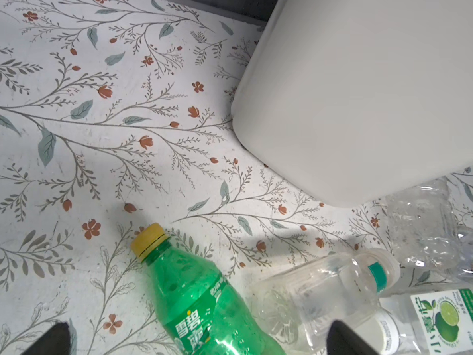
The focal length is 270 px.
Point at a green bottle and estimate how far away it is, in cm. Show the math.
Position in the image: (212, 326)
Edges: (180, 349), (244, 302)
Size in pixels = sqrt((244 - 180)^2 + (349 - 302)^2) = 79 px
Real size: about 5.8 cm
Distance = focal length * real size / size in pixels = 270 * 5.8 / 79 = 19.8 cm
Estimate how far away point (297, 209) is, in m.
0.324
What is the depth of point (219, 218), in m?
0.291
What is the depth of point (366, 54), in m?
0.177
